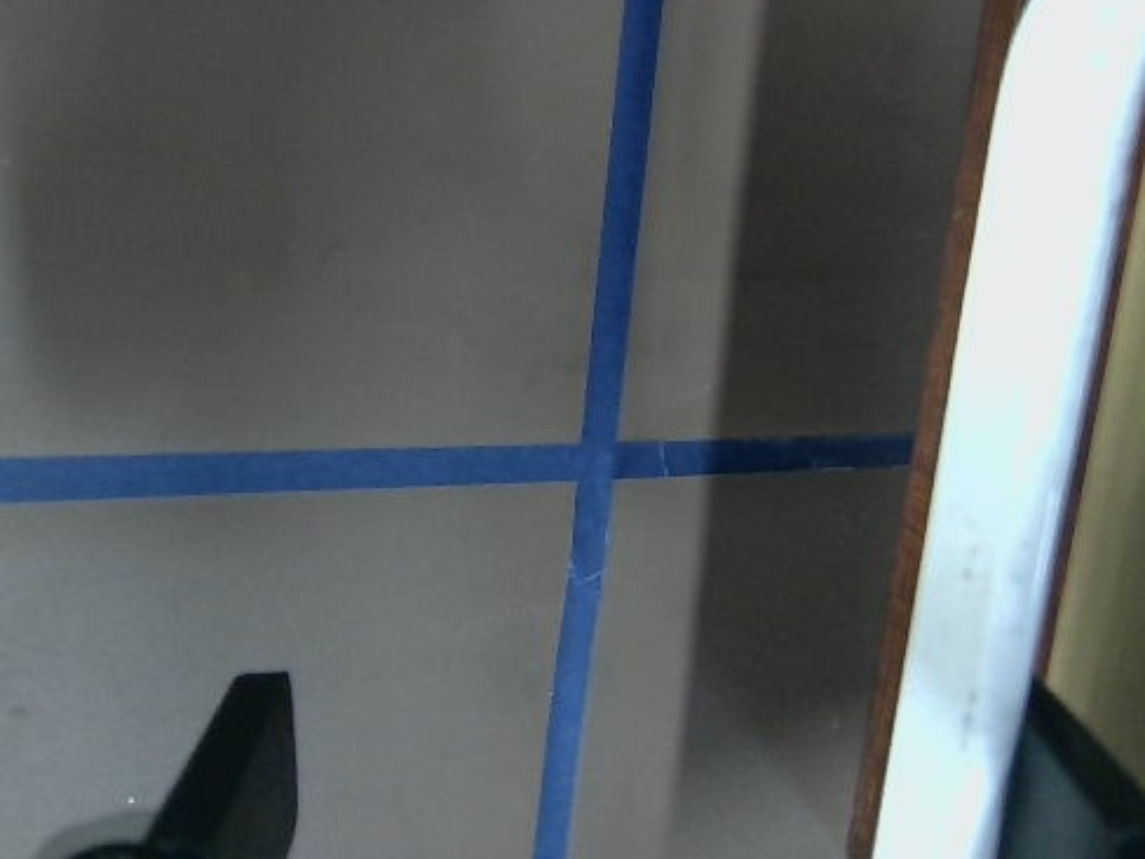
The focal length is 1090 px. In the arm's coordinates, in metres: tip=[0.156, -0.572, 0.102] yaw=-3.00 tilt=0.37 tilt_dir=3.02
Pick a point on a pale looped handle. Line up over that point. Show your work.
Pale looped handle: at (1019, 320)
Spot straight below the gripper: (426, 454)
Offset right in the picture ≈ 0.028 m
Offset up in the picture ≈ 0.062 m
Picture right, in the arm's axes = (cos(yaw), sin(yaw)) = (cos(-3.00), sin(-3.00)) = (-0.990, -0.141)
Picture up, in the arm's axes = (-sin(yaw), cos(yaw)) = (0.141, -0.990)
Move = offset right × picture right + offset up × picture up = 0.028 × (-0.990, -0.141) + 0.062 × (0.141, -0.990) = (-0.019, -0.065) m
Goal = tip + move = (0.156, -0.572) + (-0.019, -0.065) = (0.137, -0.637) m
Length of the move = √((-0.019)² + (-0.065)²) = 0.068 m
Lined up already (within 0.02 m)? 0.068 ≥ 0.02, so no
